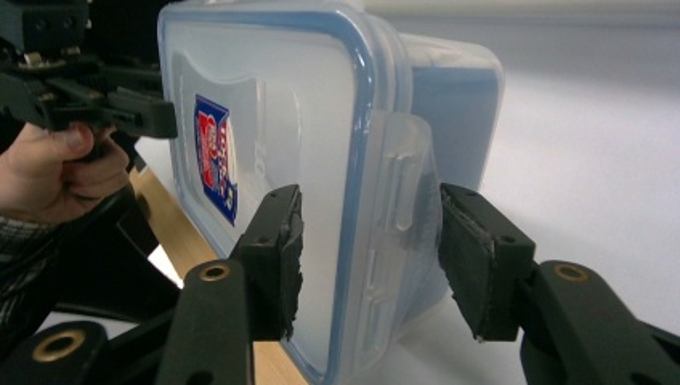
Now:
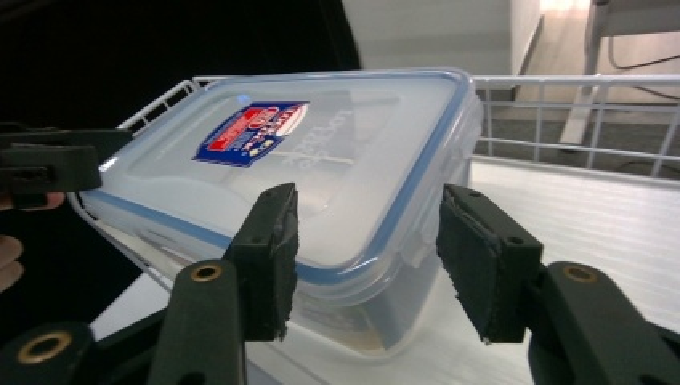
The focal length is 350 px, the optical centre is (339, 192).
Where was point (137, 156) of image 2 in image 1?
moved
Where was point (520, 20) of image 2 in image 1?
out of view
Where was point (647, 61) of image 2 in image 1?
out of view
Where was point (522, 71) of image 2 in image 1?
out of view
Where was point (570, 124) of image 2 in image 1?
out of view
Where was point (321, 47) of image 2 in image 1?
out of view
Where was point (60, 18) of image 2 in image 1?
out of view
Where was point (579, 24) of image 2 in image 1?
out of view
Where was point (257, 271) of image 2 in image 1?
on the gripper
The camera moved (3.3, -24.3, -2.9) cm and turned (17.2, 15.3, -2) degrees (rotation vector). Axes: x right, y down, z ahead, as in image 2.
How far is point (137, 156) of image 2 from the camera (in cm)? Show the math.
Same point in image 1: it moved, so can't triangulate
Depth by eye ≈ 20.4 cm
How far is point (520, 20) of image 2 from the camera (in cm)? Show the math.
Same point in image 1: out of view, so can't triangulate
Depth by eye ≈ 149.6 cm
